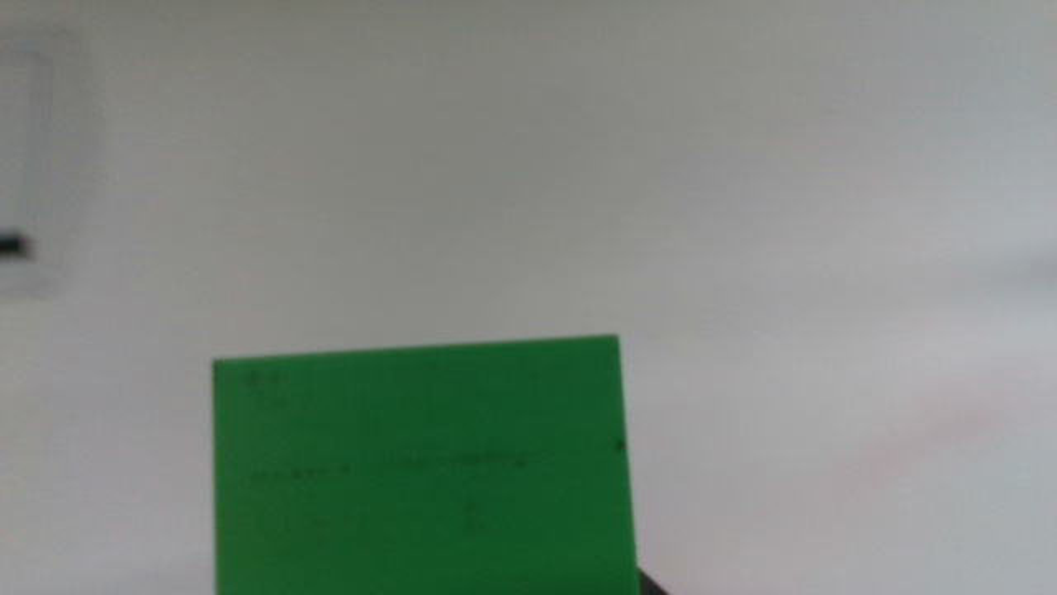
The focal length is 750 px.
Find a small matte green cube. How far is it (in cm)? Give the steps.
Pixel: (420, 471)
Endpoints: (215, 470), (628, 465)
Apparent size = √((628 - 215)² + (470 - 465)²) = 413 px
Actual size ≈ 5.1 cm
Distance = focal length × actual size / apparent size = 750 × 5.1 / 413 = 9.3 cm
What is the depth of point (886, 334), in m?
0.308
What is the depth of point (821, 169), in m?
0.321
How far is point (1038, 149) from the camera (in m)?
0.318
